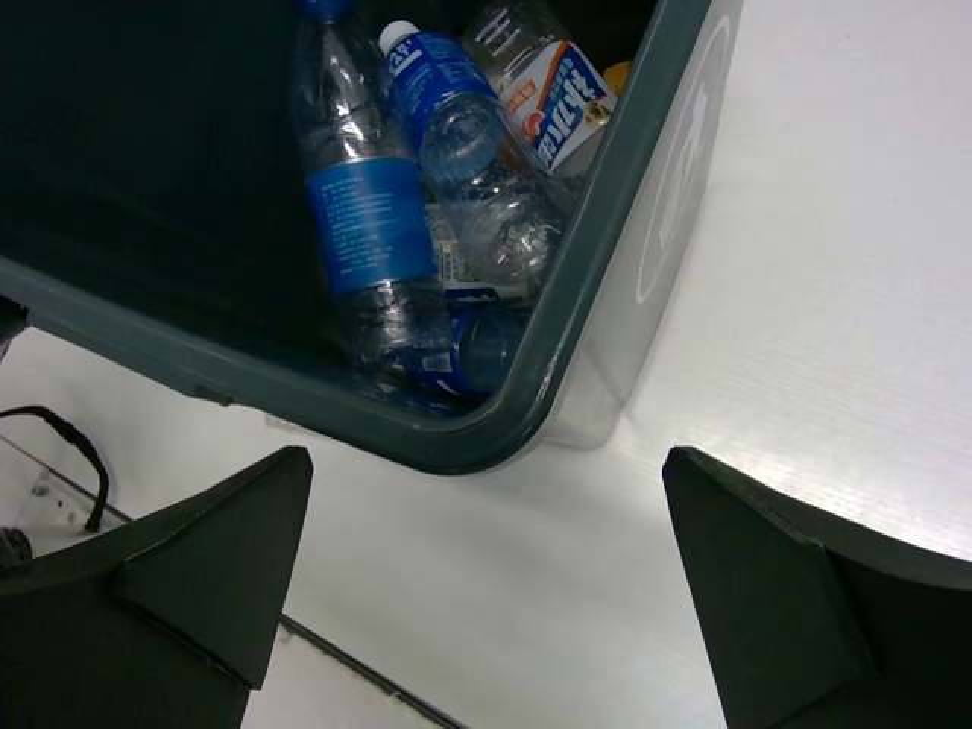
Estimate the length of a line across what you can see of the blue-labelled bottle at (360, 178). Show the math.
Physical size ≈ 5.9 cm
Edges: (309, 190), (416, 166)
Size in the image = sqrt((416 - 309)^2 + (190 - 166)^2) = 110 px
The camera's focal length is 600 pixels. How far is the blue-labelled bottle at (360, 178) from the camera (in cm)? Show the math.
Distance from the camera = focal length * physical size / size in the image = 600 * 5.9 / 110 = 32.2 cm
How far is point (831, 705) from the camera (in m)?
0.078
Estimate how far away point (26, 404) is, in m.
0.623
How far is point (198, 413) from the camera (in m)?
0.558
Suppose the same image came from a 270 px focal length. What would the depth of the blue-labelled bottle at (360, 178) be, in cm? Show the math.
Distance from the camera = focal length * physical size / size in the image = 270 * 5.9 / 110 = 14.5 cm
